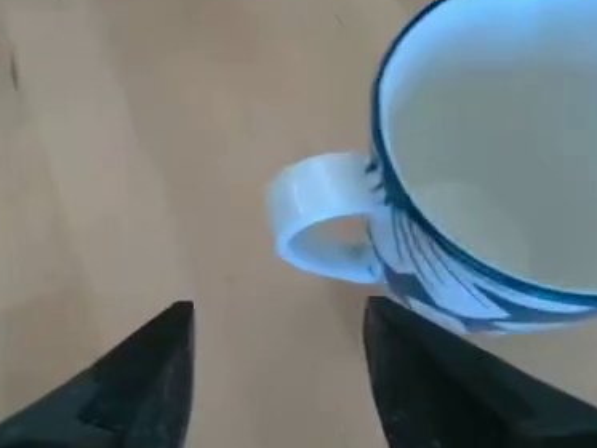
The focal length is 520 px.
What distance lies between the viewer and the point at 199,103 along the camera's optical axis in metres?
0.248

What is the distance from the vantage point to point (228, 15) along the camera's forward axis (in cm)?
26.7

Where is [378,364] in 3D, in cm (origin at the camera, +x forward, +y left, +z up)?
(10.1, -1.5, -2.7)

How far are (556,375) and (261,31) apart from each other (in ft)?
0.653

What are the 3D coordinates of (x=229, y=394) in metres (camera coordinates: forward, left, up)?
(0.201, 0.027, -0.067)

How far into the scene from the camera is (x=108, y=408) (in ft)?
0.195

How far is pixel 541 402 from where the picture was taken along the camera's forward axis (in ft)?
0.220

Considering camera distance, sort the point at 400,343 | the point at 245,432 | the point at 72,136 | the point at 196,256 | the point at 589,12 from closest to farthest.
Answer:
the point at 400,343
the point at 589,12
the point at 245,432
the point at 196,256
the point at 72,136

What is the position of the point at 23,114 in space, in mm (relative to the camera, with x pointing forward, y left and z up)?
(247, 138, 55)

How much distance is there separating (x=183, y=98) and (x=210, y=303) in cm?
10.2

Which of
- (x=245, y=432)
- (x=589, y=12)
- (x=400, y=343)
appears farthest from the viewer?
(x=245, y=432)

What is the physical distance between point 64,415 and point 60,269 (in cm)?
17.9

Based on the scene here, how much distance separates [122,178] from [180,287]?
60 millimetres

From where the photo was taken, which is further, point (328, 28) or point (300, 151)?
point (328, 28)

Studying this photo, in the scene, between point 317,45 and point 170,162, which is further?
point 317,45

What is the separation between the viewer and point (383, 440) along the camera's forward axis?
196 mm

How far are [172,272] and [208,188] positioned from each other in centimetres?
4.2

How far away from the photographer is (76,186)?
0.763 ft

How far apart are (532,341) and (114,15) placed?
0.817 ft

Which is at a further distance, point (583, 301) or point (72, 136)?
point (72, 136)

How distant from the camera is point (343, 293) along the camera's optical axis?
0.706 feet

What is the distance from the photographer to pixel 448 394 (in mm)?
77

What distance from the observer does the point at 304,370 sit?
0.205 m
